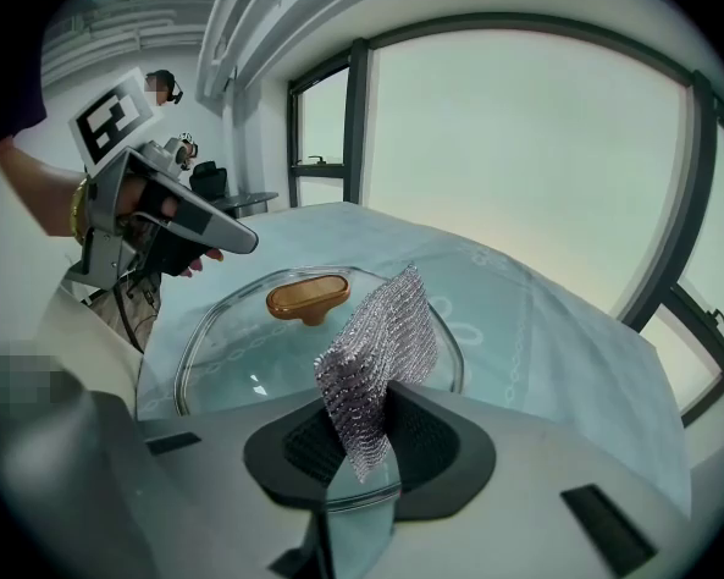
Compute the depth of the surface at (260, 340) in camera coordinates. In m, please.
0.193 meters
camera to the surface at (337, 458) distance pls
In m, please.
0.082 meters
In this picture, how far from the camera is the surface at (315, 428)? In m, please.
0.068 meters
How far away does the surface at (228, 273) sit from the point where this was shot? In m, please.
0.305 meters
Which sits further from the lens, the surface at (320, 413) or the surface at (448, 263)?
the surface at (448, 263)
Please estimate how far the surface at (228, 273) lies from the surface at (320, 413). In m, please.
0.339 meters
